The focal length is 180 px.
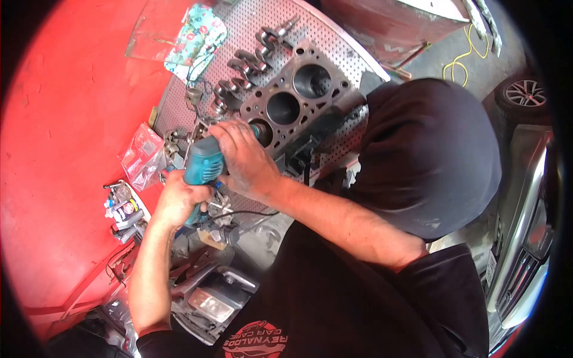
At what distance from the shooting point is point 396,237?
19.3cm

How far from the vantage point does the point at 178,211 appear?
0.763 ft

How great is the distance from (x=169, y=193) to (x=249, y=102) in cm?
24.8

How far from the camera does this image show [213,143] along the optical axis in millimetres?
246

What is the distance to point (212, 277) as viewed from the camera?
1488 millimetres

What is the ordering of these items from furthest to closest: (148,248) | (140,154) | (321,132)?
(140,154) → (321,132) → (148,248)

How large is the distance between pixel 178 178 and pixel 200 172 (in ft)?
0.136

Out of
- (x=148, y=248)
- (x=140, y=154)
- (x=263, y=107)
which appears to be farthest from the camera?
(x=140, y=154)

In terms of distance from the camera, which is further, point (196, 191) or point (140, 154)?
point (140, 154)

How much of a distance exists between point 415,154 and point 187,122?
2.909 ft

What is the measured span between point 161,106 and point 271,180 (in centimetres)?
86.0

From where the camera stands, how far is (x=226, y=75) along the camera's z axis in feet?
1.936

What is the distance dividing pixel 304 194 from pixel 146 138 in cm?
95.5

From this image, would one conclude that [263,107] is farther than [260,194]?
Yes

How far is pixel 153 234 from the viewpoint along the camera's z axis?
8.43 inches

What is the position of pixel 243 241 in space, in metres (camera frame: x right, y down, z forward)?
(-0.493, 0.757, 2.370)

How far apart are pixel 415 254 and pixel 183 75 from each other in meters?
0.928

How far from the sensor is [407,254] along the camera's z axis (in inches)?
7.00

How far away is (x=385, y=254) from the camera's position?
0.194 metres

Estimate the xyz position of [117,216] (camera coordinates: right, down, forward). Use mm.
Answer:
(-927, 181, 725)

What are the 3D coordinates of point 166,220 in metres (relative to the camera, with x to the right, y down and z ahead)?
(-0.166, 0.051, 0.227)

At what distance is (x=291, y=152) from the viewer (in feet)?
1.858
